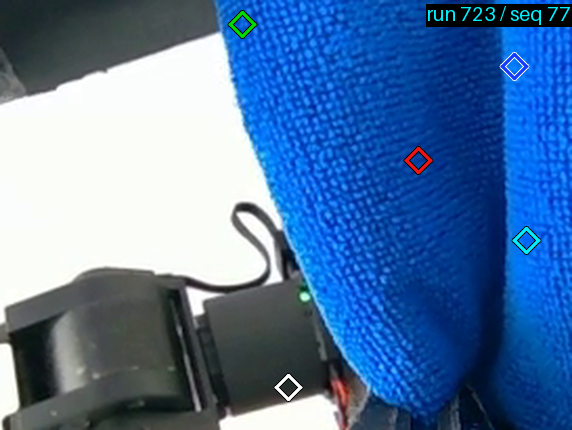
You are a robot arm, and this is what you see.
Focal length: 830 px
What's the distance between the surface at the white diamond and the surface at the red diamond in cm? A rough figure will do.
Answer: 30
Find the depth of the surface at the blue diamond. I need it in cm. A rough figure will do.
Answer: 11
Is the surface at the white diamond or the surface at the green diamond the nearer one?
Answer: surface at the green diamond
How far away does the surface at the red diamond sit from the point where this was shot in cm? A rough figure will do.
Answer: 12
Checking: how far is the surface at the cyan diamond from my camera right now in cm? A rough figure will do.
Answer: 11
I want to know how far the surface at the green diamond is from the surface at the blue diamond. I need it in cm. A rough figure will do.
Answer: 4
